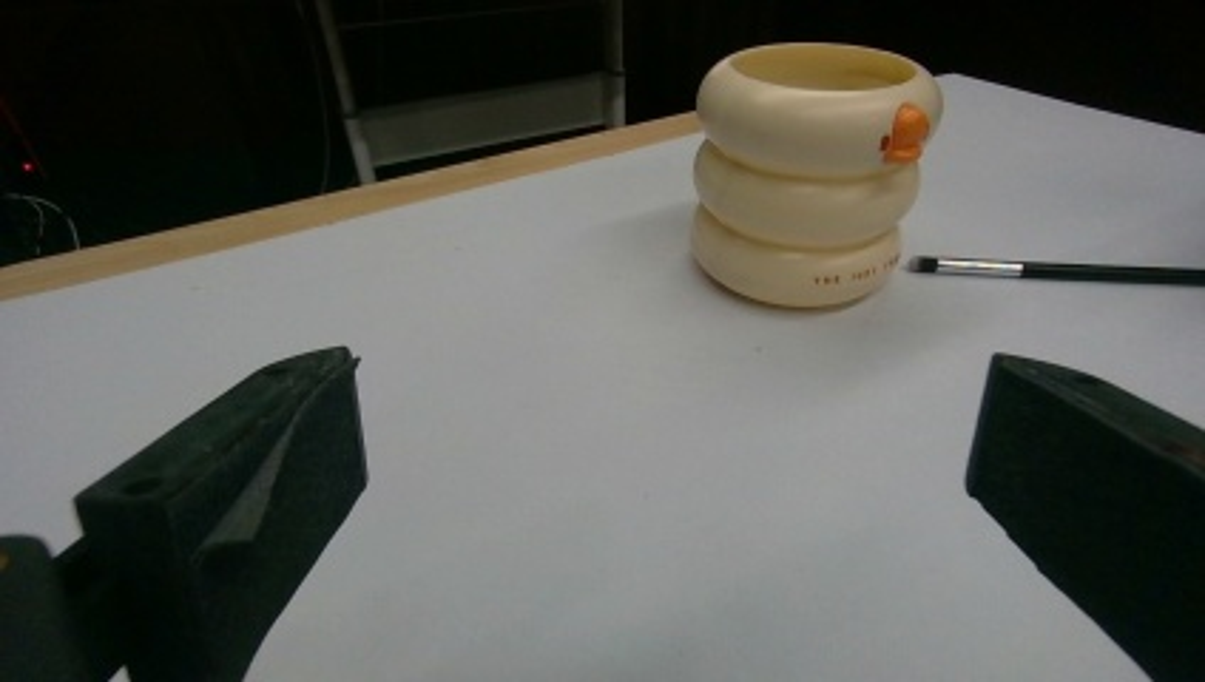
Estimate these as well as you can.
Depth to the cup near (x=814, y=171), please. No need to be exact.
Answer: Approx. 10 in
The cup near (x=814, y=171) width? No need to be exact.
Answer: Approx. 4 in
Q: distance between the cup near (x=814, y=171) and the brush near (x=1052, y=268)? No need to be exact.
Answer: Approx. 6 in
